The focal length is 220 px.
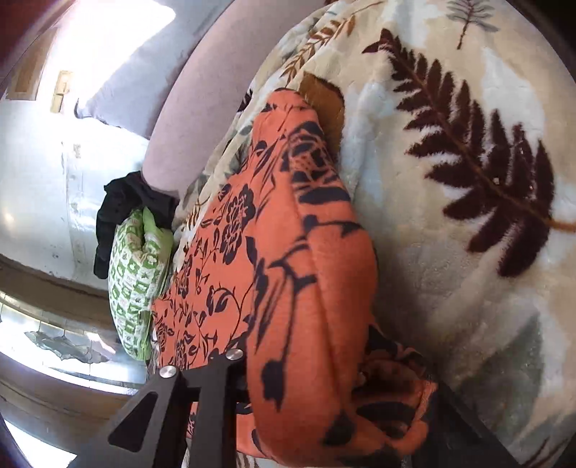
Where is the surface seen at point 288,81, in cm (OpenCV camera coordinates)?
(-0.6, -24.1, 24.1)

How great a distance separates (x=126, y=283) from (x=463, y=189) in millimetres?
641

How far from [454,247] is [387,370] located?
5.7 cm

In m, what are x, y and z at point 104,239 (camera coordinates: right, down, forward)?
(-0.595, -0.044, 0.512)

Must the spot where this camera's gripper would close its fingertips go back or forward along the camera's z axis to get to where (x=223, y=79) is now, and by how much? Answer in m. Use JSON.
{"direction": "forward", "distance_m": 0.177}

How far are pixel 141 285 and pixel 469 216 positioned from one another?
1.973 ft

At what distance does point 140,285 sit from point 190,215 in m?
0.224

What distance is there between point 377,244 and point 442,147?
64mm

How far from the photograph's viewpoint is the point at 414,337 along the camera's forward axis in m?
0.080

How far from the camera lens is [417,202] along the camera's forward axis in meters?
0.094

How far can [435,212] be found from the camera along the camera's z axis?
8.5 centimetres

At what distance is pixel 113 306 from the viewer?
1.640ft

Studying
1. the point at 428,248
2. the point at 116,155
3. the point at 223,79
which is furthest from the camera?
the point at 116,155

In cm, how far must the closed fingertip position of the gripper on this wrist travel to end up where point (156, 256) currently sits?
44.1

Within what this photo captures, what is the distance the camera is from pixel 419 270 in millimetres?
86

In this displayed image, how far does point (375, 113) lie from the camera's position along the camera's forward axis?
0.118m

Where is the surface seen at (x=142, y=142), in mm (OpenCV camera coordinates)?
(-525, -391, 571)

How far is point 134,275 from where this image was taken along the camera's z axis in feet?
1.446

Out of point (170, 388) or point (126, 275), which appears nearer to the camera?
point (170, 388)

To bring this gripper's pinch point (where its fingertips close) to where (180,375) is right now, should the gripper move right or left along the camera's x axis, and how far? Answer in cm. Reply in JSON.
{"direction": "left", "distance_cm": 4.5}

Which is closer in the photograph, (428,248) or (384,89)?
(428,248)

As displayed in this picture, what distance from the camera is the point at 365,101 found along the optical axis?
0.129 metres

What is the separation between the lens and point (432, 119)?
8.8 centimetres

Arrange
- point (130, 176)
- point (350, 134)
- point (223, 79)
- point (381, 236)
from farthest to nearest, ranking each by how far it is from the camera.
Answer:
point (130, 176) → point (223, 79) → point (350, 134) → point (381, 236)

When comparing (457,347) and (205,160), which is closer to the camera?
(457,347)

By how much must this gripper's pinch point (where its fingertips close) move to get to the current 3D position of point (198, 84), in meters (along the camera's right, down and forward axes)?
(-0.187, -0.371, 0.185)

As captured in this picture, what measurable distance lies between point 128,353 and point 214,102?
0.800 metres
